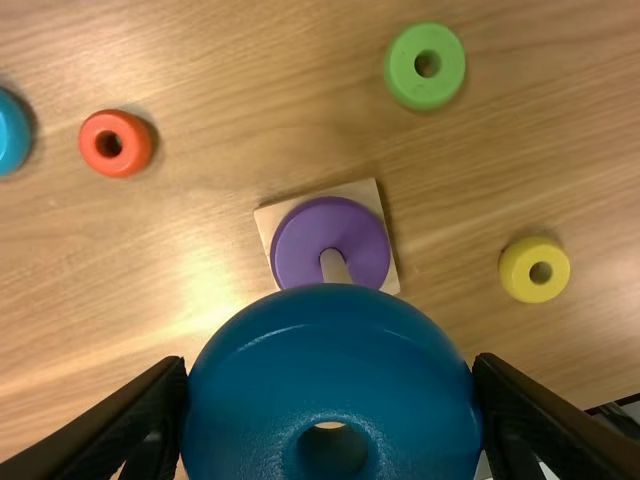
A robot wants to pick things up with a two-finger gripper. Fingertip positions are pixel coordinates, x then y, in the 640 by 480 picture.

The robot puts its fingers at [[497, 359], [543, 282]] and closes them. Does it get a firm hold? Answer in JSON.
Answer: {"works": false, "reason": "finger_hits_object"}

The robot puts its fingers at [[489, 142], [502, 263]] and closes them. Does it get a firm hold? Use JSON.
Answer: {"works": false, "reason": "finger_hits_object"}

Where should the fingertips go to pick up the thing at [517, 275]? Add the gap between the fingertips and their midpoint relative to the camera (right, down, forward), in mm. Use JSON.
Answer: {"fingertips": [[503, 306], [551, 225]], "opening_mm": 70, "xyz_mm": [153, 22, 292]}

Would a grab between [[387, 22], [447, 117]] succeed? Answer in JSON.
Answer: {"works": true}

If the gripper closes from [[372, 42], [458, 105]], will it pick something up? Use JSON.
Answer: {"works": true}

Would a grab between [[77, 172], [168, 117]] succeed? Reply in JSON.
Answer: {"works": true}

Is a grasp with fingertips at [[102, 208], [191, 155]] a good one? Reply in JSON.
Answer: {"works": false, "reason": "slips"}

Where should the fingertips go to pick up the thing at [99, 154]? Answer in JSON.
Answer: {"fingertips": [[120, 94], [123, 193]]}

